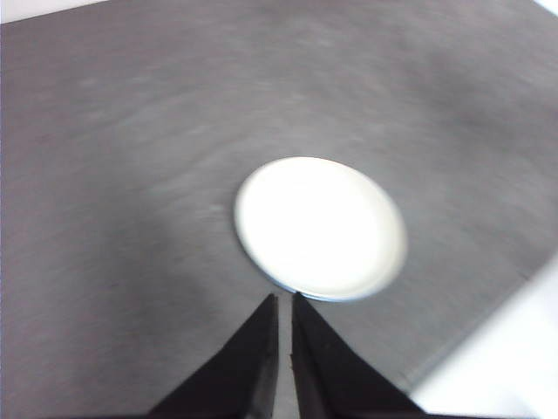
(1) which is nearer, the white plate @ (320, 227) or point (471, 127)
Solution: The white plate @ (320, 227).
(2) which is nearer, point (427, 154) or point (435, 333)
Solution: Point (435, 333).
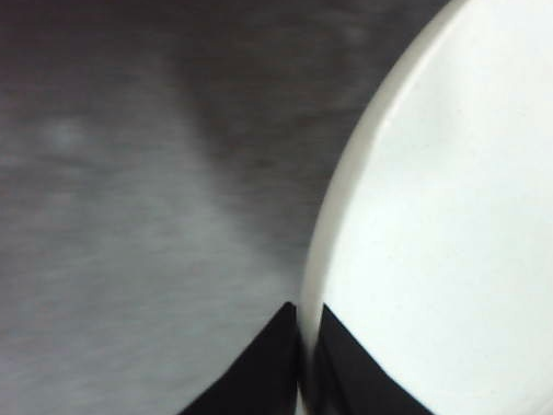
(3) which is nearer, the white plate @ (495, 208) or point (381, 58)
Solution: The white plate @ (495, 208).
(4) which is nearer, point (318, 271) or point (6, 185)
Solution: Point (318, 271).
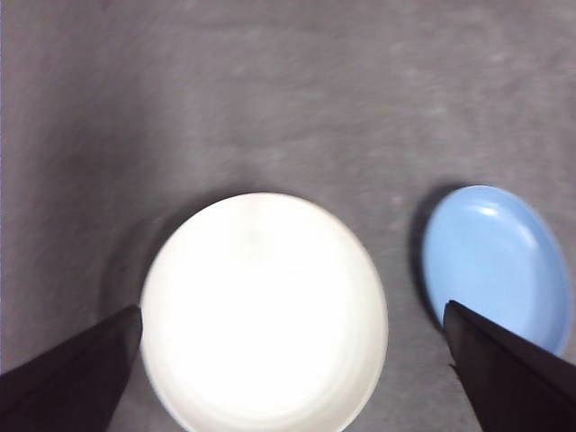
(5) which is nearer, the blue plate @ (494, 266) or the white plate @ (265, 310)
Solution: The white plate.
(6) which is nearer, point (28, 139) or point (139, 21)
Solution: Point (28, 139).
